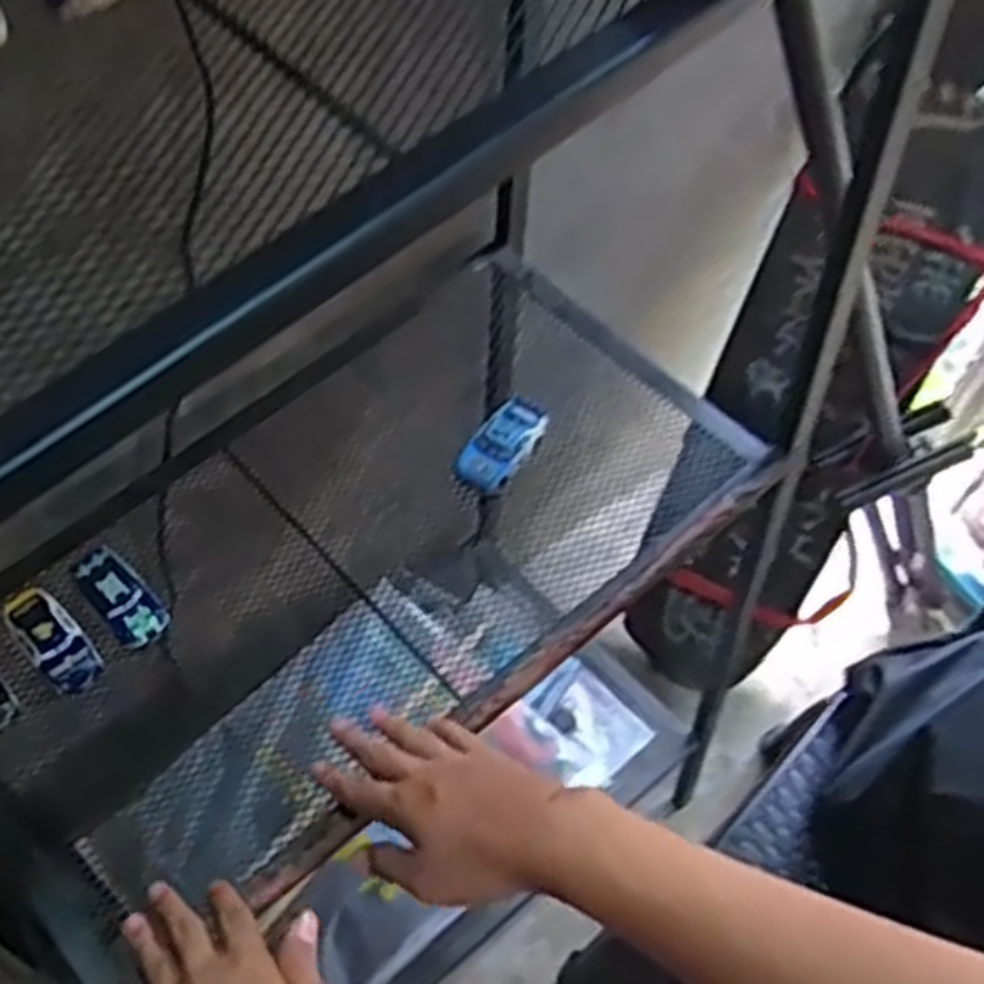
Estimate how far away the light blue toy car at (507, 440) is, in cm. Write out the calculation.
Opposite edges: (534, 405), (468, 487)
Actual span ≈ 7.2 cm
Apparent span = √((534 - 468)² + (487 - 405)²) = 105 px
Focal length ≈ 1070 px
Depth = focal length × actual span / apparent span = 1070 × 7.2 / 105 = 73.4 cm
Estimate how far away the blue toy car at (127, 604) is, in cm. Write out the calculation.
Opposite edges: (88, 549), (155, 641)
Actual span ≈ 7.4 cm
Apparent span = √((155 - 88)² + (641 - 549)²) = 114 px
Depth = focal length × actual span / apparent span = 1070 × 7.4 / 114 = 69.5 cm
